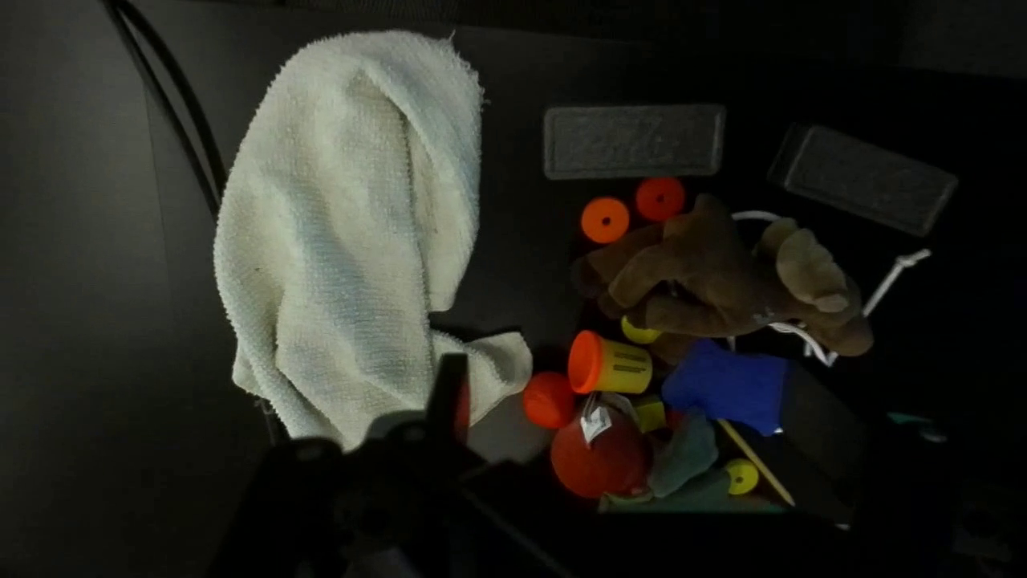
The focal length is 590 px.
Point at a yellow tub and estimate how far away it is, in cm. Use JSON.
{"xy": [617, 365], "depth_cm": 45.2}
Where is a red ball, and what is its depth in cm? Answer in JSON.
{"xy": [598, 454], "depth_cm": 46.1}
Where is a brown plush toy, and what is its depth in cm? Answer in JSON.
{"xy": [722, 282], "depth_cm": 38.7}
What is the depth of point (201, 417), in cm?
51.3
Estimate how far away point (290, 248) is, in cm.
41.3
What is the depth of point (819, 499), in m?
0.55
